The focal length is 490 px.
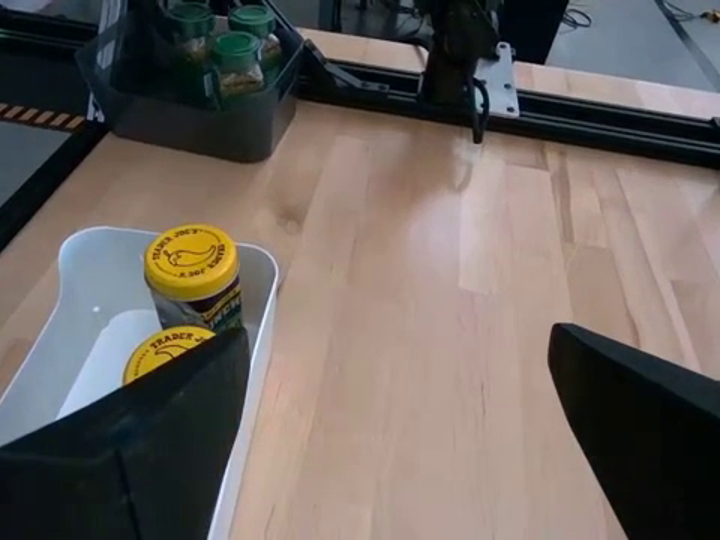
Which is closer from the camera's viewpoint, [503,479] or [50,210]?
[503,479]

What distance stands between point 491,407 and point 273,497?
0.157 m

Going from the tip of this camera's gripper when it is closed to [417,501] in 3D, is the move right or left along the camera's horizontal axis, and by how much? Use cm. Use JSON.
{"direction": "right", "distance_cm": 2.8}

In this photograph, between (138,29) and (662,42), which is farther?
(662,42)

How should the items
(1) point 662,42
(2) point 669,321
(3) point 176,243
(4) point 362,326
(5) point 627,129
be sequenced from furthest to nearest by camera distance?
(1) point 662,42 → (5) point 627,129 → (2) point 669,321 → (4) point 362,326 → (3) point 176,243

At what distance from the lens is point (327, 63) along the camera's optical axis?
1.880 ft

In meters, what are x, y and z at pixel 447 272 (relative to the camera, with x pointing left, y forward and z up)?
(-0.075, 0.420, -0.002)

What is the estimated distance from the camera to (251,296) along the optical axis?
31.5cm

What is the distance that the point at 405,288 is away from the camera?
0.404 meters

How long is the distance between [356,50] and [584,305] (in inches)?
18.68

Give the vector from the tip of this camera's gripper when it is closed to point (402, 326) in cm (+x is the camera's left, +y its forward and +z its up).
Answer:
(-2.5, 26.9, -2.5)

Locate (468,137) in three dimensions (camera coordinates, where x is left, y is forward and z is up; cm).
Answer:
(-12.4, 56.0, 15.2)

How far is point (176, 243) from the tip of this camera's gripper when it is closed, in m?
0.188

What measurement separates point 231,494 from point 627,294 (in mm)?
353

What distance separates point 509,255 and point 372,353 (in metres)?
0.165

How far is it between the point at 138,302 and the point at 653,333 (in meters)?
0.402

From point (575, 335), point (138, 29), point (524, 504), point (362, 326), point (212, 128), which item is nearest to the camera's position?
point (575, 335)

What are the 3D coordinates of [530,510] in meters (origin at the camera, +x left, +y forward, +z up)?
(-0.104, 0.299, -0.147)

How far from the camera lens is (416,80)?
0.603 meters

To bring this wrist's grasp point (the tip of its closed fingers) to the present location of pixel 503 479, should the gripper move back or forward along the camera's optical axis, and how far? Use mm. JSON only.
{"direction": "forward", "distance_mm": 200}

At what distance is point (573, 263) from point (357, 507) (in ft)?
0.943

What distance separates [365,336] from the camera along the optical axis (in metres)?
0.369

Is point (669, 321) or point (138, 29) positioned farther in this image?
point (138, 29)

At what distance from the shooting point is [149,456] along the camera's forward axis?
0.212 feet

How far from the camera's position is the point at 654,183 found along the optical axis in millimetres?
536

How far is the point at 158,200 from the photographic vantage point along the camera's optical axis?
1.455 feet

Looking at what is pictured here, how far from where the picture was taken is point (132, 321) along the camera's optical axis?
0.350m
